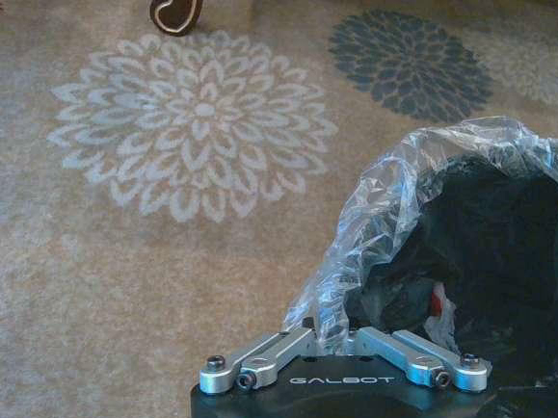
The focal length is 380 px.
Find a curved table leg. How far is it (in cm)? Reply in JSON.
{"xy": [174, 16], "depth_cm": 69.5}
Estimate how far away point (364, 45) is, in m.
0.83
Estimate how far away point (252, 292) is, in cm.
49.8
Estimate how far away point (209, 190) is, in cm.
56.3
